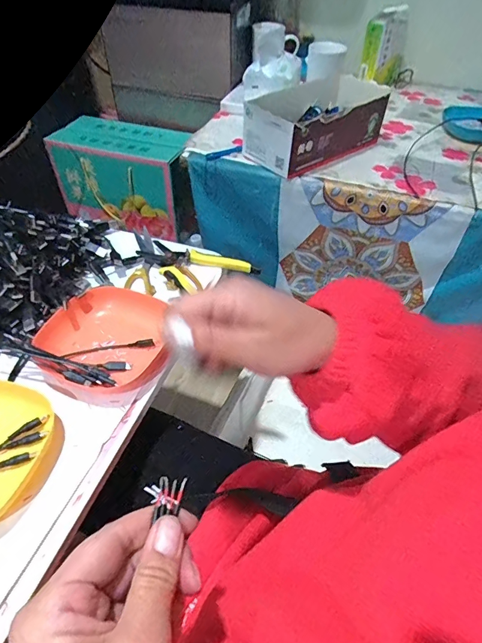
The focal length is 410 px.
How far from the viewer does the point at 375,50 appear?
2.984 ft

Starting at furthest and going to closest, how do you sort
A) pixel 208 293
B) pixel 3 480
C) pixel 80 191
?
pixel 80 191, pixel 3 480, pixel 208 293

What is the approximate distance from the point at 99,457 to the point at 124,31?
0.923m

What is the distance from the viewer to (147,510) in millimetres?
213

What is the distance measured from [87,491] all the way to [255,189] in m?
0.566

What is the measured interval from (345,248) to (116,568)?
691 mm

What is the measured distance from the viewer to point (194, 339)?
253mm

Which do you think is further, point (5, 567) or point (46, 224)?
point (46, 224)

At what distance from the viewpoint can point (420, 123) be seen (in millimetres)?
852

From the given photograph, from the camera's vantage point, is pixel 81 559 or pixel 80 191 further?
pixel 80 191

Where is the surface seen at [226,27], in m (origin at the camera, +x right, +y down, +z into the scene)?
(-0.027, -0.573, 0.799)

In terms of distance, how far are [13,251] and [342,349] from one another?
16.02 inches

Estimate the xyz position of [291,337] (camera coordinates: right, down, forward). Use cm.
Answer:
(3.2, 1.1, 26.1)

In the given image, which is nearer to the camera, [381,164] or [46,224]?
[46,224]

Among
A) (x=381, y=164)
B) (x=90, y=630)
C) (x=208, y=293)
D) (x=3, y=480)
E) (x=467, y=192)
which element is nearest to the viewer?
(x=90, y=630)

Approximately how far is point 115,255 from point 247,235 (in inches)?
13.42

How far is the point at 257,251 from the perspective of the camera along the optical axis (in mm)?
863

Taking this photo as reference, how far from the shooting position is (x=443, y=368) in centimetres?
30.1

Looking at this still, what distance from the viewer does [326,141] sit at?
70.5 centimetres

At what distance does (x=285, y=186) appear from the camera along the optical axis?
0.716 metres

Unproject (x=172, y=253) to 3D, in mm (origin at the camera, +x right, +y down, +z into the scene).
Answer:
(-97, -96, 577)

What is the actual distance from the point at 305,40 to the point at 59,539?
1141mm

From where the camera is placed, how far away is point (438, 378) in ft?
0.984
